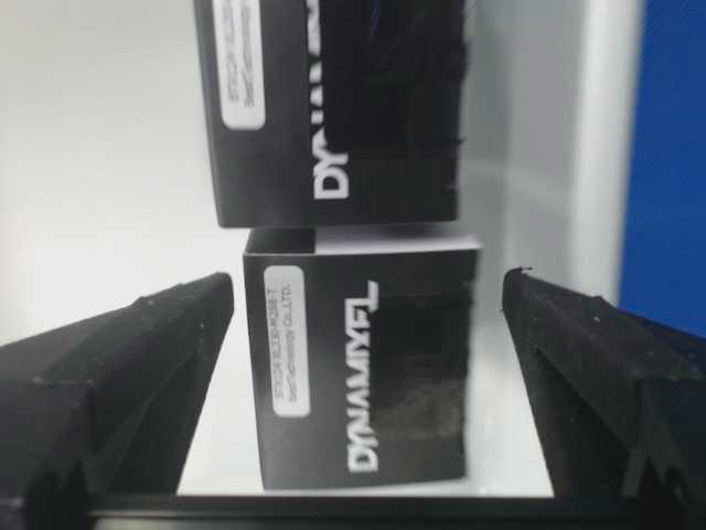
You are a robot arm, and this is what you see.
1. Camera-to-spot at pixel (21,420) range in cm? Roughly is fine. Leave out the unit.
8
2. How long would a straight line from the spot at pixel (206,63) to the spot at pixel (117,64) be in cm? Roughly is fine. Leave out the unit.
6
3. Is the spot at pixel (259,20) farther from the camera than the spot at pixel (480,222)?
no
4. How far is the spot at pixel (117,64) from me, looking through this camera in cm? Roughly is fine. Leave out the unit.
18
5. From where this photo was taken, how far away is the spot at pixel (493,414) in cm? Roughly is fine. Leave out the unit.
22
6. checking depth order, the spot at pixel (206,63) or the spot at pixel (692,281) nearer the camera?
spot at pixel (206,63)
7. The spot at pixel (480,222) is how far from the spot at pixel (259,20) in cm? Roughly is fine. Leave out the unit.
9
